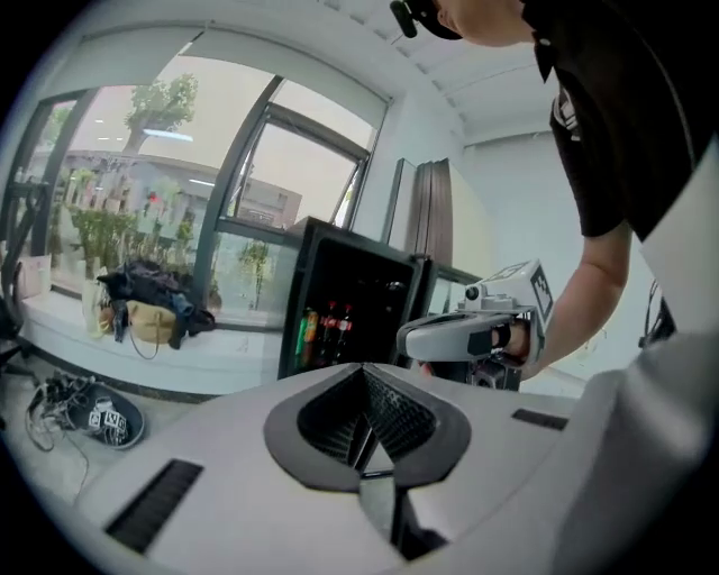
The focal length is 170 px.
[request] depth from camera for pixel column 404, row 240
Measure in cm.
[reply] 105.0 cm
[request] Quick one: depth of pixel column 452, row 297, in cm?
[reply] 54.7 cm
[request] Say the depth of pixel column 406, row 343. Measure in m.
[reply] 0.132 m
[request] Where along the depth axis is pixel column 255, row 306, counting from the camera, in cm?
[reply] 107.4 cm
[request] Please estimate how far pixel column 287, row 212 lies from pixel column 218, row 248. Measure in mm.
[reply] 521 mm
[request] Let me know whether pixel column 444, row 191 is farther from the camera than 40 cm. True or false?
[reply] true
